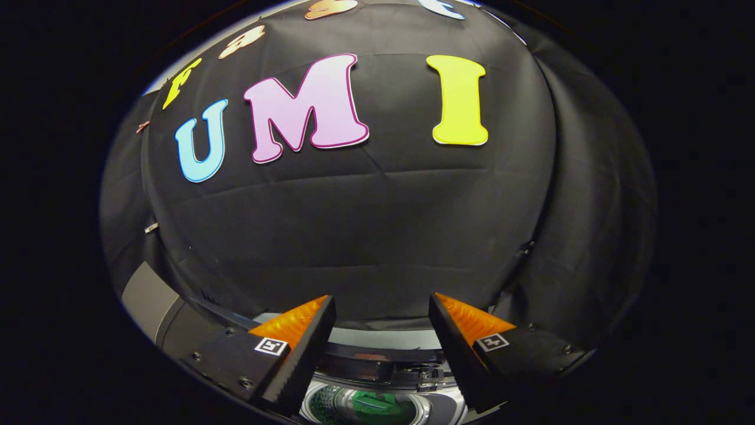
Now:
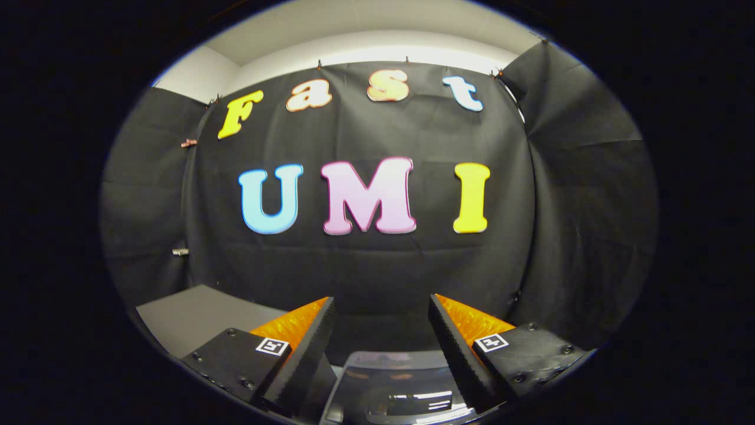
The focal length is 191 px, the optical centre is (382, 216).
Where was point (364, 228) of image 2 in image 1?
[297, 146]
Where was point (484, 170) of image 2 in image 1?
[475, 66]
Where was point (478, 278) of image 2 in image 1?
[476, 216]
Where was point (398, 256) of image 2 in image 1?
[350, 182]
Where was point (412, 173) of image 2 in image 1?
[357, 68]
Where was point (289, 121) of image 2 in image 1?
[219, 66]
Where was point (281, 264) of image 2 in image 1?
[225, 214]
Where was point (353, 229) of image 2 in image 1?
[283, 151]
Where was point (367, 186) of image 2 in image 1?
[295, 95]
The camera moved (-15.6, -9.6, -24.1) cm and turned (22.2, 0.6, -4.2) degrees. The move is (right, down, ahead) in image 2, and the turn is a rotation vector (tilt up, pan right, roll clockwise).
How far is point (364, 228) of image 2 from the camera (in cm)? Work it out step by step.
Same point in image 1: (297, 146)
Lens distortion: too large to triangulate
Estimated depth: about 74.5 cm
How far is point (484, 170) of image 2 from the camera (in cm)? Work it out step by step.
Same point in image 1: (475, 66)
Lens distortion: too large to triangulate
Estimated depth: about 72.1 cm
